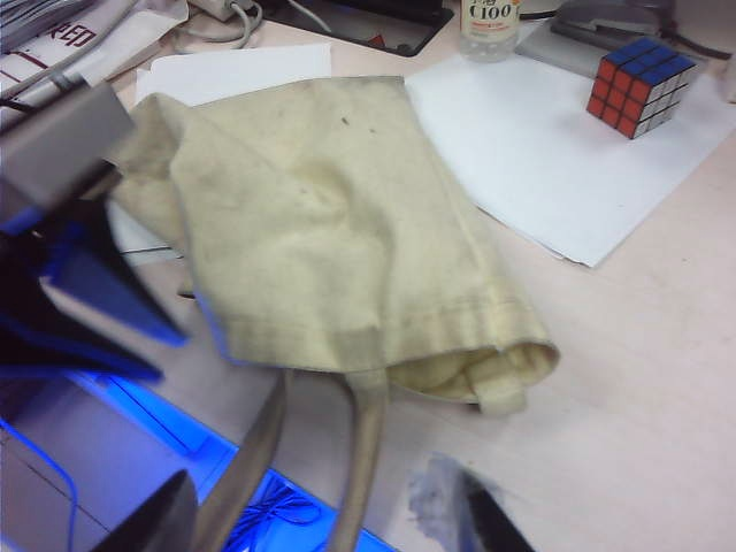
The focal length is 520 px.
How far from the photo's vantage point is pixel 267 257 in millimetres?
361

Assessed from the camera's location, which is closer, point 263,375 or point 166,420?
point 263,375

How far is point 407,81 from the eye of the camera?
0.576 meters

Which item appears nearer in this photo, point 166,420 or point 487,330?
point 487,330

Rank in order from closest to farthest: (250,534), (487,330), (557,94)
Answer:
(487,330)
(557,94)
(250,534)

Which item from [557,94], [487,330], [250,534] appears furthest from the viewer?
[250,534]

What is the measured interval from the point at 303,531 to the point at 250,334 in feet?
2.729

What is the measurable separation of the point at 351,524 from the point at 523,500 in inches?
4.06

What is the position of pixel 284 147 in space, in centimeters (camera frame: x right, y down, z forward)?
(-8.2, -11.6, 47.9)

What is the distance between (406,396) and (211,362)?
0.146 metres

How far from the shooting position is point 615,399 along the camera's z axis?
1.135 ft

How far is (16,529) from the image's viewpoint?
105.9 cm

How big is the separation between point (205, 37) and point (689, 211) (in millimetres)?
569

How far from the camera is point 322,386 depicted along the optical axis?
1.199 ft

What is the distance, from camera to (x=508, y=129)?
514 millimetres

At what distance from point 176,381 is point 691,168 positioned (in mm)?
466

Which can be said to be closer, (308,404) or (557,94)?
(308,404)

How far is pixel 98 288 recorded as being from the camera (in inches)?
10.38

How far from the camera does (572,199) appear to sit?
453mm

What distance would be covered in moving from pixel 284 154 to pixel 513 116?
0.761 feet

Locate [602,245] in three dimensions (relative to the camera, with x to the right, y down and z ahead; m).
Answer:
(0.183, -0.023, 0.422)

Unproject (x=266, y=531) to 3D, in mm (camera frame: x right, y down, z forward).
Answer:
(-211, 502, 1026)

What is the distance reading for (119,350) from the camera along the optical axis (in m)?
0.250
